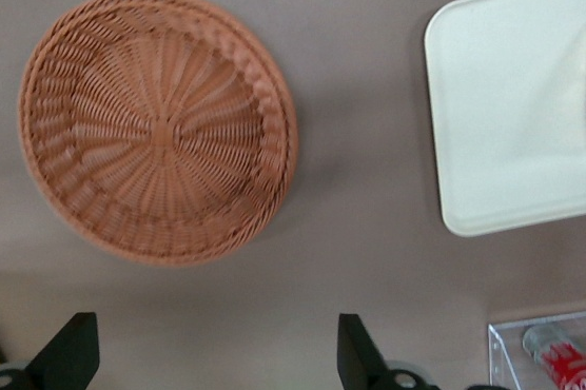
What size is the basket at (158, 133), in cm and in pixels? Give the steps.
Physical size ≈ 28.8 cm
Opposite edges: (55, 23), (261, 229)
Size in the image = √((261 - 55)² + (229 - 23)²) = 291 px
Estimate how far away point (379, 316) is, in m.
0.552
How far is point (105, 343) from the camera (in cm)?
59.3
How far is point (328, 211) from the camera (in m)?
0.500
